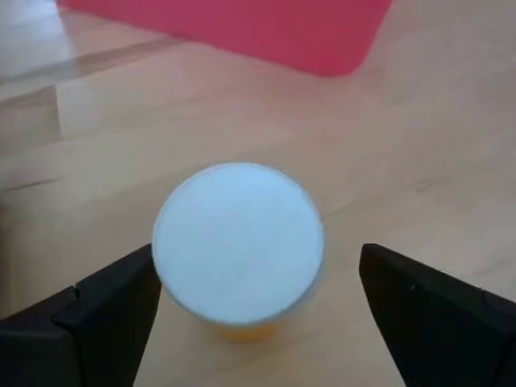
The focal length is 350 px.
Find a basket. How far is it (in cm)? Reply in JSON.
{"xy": [237, 30], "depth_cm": 21.3}
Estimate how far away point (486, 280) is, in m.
0.140
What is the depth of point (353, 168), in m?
0.170
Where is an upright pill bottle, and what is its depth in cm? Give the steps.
Location: (238, 242)
Edges: (171, 193), (306, 295)
Apparent size = sqrt((306 - 171)**2 + (295 - 193)**2) = 169 px
Actual size ~ 4.3 cm
Distance from the camera = focal length * actual size / apparent size = 350 * 4.3 / 169 = 8.9 cm
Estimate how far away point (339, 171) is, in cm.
16.9
